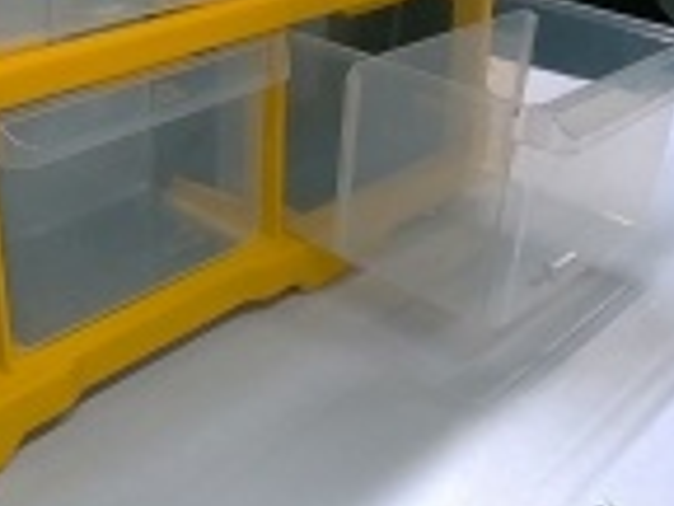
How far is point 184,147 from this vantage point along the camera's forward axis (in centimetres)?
34.0

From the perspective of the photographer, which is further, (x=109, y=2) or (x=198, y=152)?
(x=198, y=152)

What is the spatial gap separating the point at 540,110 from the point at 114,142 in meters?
0.131

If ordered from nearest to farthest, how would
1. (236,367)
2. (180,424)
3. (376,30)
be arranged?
(180,424), (236,367), (376,30)

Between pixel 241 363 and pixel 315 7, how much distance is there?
0.127 m

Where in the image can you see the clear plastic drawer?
(493, 161)

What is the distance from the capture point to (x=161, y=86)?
0.307 meters

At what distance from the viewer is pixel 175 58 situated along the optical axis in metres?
0.308

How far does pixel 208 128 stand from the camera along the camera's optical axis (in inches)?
13.57

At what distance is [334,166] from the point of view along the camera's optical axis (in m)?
0.355

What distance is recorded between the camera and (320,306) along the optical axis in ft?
1.282

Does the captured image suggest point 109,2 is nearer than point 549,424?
Yes

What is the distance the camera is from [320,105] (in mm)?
349

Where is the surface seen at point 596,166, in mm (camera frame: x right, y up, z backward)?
(86, 29, -345)

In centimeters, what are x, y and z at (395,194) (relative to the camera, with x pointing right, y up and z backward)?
(1.9, 2.0, -34.1)

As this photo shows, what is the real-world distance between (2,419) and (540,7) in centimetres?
25.8

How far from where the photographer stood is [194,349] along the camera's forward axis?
362 mm

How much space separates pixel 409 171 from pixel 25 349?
13.4cm
